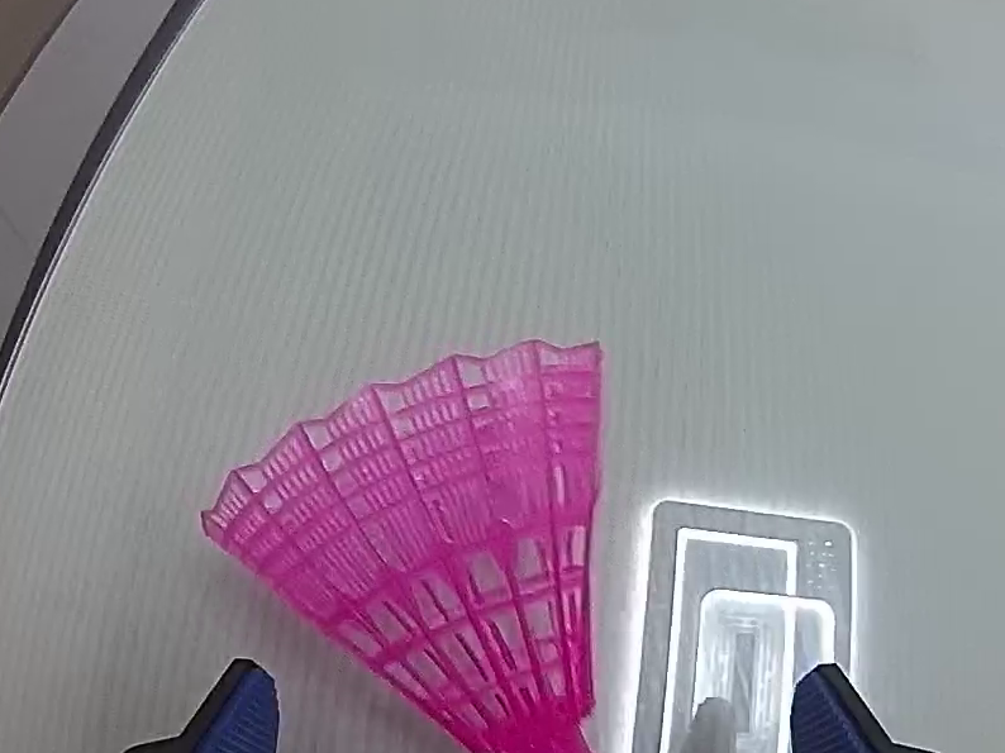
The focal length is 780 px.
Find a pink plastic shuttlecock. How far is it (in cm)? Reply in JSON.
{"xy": [453, 562], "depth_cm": 11.1}
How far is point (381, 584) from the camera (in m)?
0.11
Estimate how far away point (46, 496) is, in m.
0.14
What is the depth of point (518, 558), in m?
0.11
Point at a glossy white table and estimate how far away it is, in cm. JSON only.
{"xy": [789, 189], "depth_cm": 18.0}
